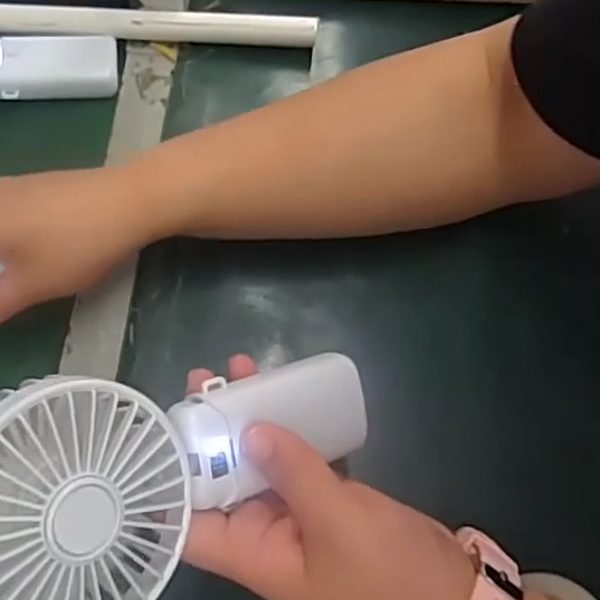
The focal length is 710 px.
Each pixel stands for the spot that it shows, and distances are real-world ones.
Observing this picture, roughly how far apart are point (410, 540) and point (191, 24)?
0.350 m

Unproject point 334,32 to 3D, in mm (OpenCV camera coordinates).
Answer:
(23, -185, 480)

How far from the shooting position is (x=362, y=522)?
0.267m

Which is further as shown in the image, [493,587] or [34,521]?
[493,587]

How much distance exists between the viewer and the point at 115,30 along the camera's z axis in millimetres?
457

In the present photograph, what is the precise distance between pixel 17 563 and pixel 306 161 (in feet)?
0.749

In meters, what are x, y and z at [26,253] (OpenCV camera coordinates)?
(-0.135, -0.023, 0.331)

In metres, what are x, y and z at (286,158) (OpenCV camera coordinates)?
(-0.008, -0.073, 0.360)

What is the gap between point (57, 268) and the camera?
0.334 metres

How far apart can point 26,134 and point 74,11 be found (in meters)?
0.093

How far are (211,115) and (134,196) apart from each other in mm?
128

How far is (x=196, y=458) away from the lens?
27.6 centimetres

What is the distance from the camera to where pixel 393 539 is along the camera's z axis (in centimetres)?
26.4

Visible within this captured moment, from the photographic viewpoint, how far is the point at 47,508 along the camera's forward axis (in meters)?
0.226

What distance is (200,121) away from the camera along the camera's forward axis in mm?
445

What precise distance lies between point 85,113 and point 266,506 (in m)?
0.291

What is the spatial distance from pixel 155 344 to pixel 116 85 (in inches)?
7.52

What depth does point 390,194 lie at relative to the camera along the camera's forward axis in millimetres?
378

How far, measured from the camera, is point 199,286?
0.388 m
